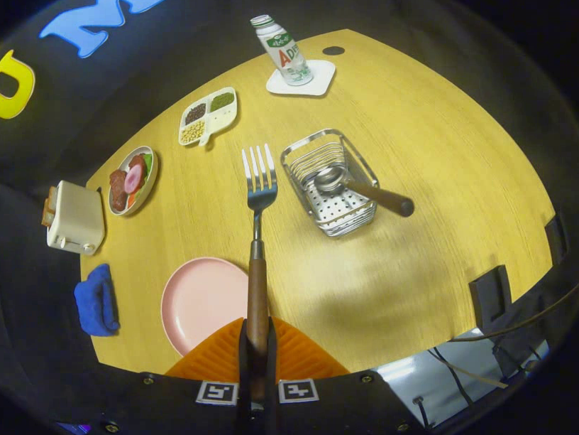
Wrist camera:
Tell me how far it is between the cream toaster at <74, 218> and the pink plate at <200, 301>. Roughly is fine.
465mm
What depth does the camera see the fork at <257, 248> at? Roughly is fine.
158mm
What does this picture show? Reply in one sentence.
A gripper holds a fork over a tabletop set with a plate, a toaster, a metal basket with a utensil in it, a bottle, a blue cloth and dishes of food.
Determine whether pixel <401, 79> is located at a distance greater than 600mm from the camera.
no
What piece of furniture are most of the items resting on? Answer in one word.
Table
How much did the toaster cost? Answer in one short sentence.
I can't tell its price from the photo.
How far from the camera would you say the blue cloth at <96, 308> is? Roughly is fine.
376mm
